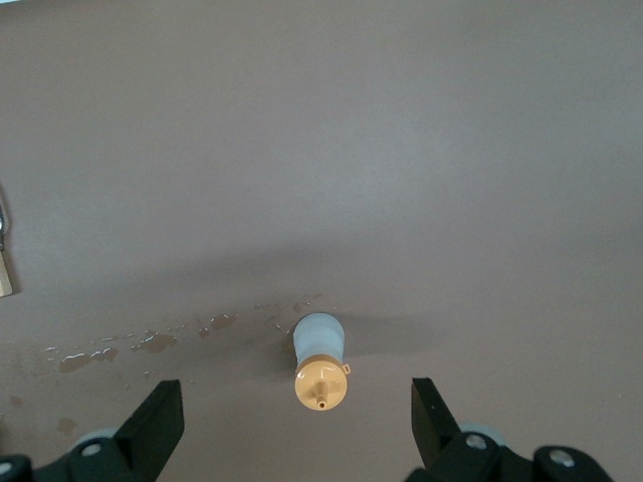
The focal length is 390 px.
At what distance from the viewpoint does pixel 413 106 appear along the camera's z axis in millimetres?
530

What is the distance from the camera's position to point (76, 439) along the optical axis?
0.551 metres

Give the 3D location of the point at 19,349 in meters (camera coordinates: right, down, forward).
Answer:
(-0.427, 0.151, 0.540)

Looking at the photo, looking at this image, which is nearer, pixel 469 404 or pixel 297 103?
pixel 297 103

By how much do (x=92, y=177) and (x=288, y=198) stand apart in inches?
10.53

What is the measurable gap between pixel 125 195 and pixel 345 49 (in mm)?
358

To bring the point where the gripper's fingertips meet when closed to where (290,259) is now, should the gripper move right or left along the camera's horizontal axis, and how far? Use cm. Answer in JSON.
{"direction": "left", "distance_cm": 3.5}

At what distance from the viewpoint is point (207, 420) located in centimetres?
55.6

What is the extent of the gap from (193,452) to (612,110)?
0.768 m

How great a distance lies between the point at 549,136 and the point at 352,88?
283 millimetres

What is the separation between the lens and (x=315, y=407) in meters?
0.391

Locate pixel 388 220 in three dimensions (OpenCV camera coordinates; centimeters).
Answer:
(9.0, -3.1, 54.1)

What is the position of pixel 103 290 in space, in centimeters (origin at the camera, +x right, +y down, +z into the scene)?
(-30.6, 6.7, 53.7)

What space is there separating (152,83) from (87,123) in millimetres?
102

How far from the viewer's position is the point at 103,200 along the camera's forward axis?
527 millimetres

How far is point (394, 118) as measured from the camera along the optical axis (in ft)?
1.741

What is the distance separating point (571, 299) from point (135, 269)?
621 millimetres

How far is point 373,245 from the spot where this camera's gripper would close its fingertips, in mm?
392

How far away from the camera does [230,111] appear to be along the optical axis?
20.61 inches

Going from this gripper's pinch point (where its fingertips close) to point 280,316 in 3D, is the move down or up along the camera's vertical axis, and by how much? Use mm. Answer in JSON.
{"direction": "down", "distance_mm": 45}

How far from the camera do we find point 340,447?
1.852 ft

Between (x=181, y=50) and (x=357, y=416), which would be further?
(x=357, y=416)

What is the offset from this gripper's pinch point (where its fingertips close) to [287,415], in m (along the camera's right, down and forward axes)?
(-0.041, 0.189, 0.395)

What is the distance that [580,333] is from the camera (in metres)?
0.562
